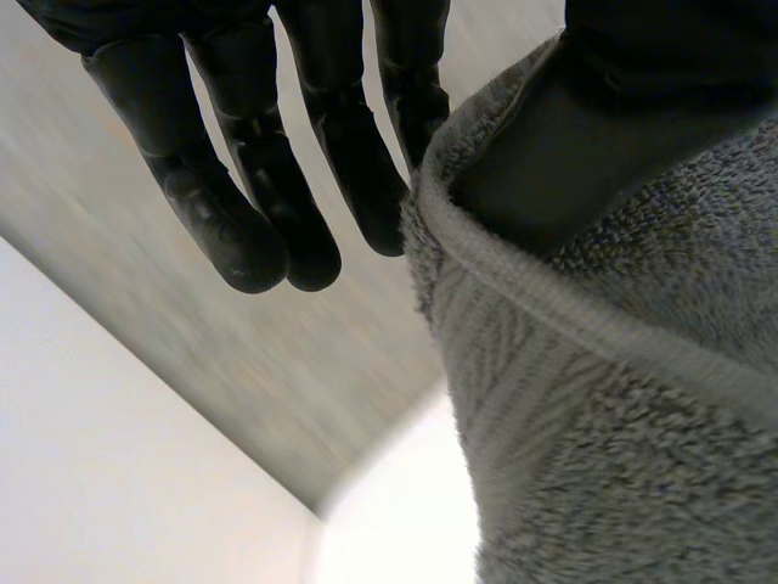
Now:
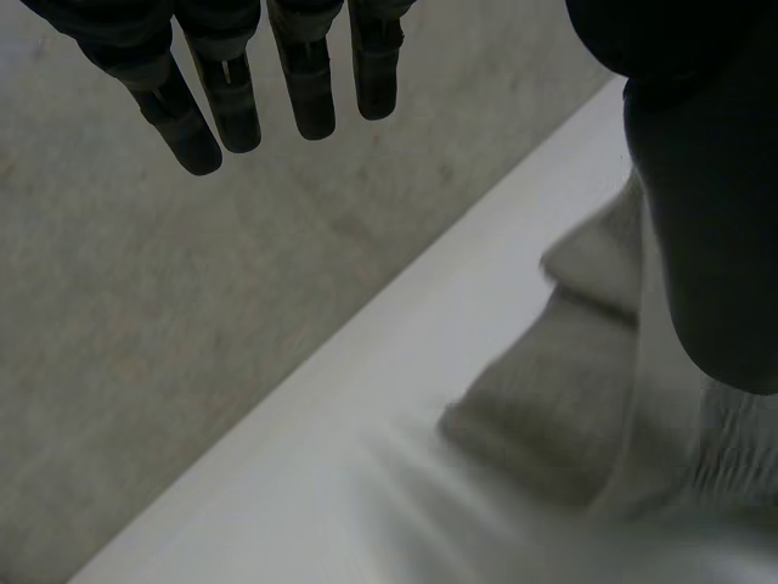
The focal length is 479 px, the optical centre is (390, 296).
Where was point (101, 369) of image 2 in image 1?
[346, 336]
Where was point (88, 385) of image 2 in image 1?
[337, 349]
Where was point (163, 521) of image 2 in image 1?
[408, 460]
